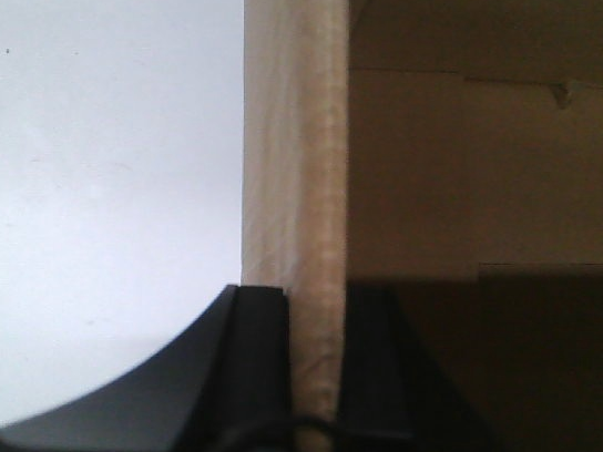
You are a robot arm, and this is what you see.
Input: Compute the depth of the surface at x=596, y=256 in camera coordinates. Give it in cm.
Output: 38.1cm
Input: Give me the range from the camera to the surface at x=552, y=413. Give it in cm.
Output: 37.4cm
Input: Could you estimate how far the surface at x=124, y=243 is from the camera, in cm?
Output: 45.1cm
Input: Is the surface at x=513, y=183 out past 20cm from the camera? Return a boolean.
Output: true
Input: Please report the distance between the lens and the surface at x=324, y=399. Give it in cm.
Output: 8.2cm
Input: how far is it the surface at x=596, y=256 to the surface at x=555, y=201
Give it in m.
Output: 0.046m
